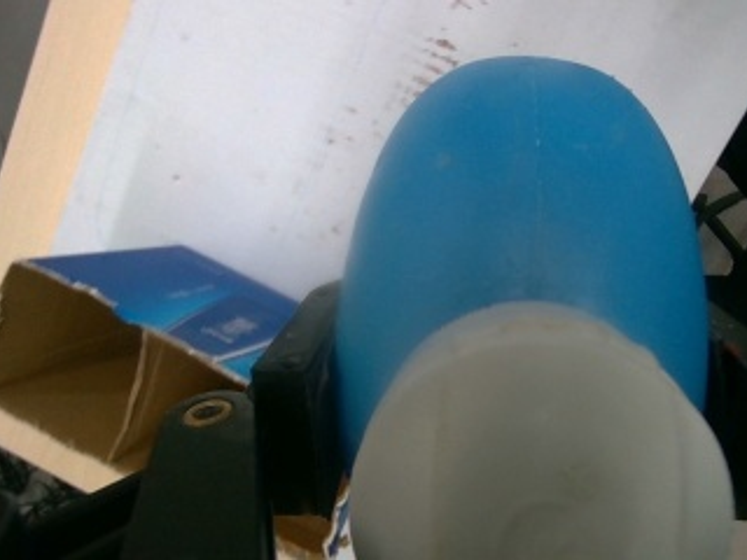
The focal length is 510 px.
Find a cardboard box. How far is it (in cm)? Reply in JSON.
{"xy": [124, 362], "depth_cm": 42.7}
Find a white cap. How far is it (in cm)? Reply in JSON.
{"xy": [542, 453], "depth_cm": 5.3}
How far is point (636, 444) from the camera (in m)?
0.054
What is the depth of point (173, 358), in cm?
33.7
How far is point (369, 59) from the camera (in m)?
0.424
